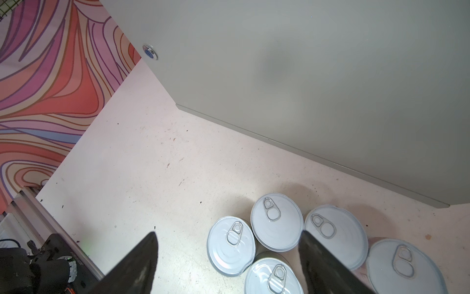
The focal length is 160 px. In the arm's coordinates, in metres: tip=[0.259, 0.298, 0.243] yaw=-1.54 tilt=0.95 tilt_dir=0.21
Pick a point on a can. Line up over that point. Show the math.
Can: at (276, 214)
Where the gripper would land: (250, 236)
Offset right in the image ≈ 0.041 m
Offset up in the image ≈ 0.027 m
Image right, in the arm's axes = (cos(yaw), sin(yaw)) = (cos(-1.54), sin(-1.54)) = (0.031, -1.000)
Image up, in the arm's axes = (-sin(yaw), cos(yaw)) = (1.000, 0.031)
Move = offset right × image right + offset up × image up = 0.041 × (0.031, -1.000) + 0.027 × (1.000, 0.031) = (0.028, -0.040) m
Target = tip + move = (0.259, 0.298) + (0.028, -0.040) = (0.287, 0.258) m
Distance to move = √(0.028² + (-0.040)²) = 0.049 m
Already lined up (within 0.02 m)? 0.049 ≥ 0.02, so no
